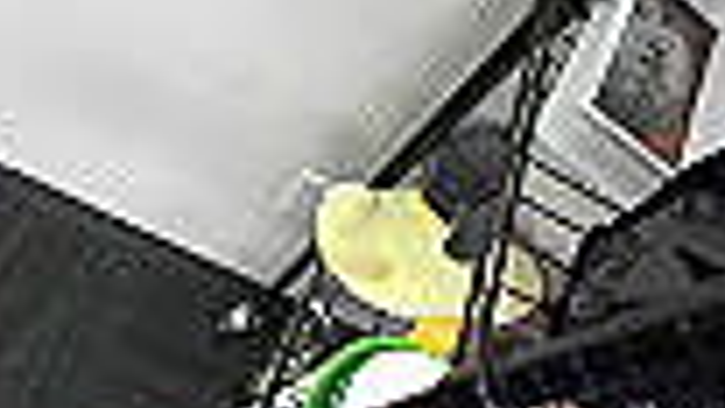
Need depth of the spot at (221, 306) from the camera. [cm]
123.0
How far do you reckon the spot at (496, 73) is from the spot at (221, 306), in cm?
84.6
Estimate, in the real 3D scene, the distance from the spot at (10, 73) to the spot at (672, 172). [cm]
85.5
Depth of the spot at (207, 200) from the viewer, in cm?
101.1
